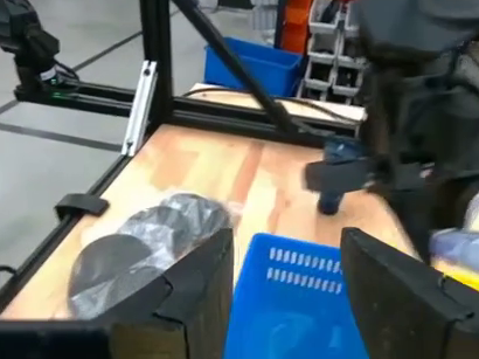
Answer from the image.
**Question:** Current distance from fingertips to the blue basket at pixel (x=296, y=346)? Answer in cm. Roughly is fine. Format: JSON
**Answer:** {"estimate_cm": 27}

